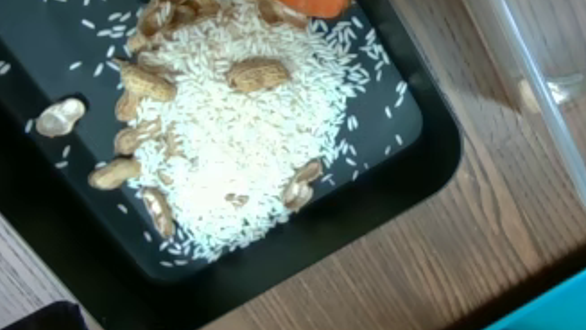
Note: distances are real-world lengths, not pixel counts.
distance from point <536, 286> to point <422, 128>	11.9 centimetres
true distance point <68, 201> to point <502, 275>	23.0 centimetres
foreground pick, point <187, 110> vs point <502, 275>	point <187, 110>
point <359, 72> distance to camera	27.6 centimetres
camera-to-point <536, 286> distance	31.9 centimetres
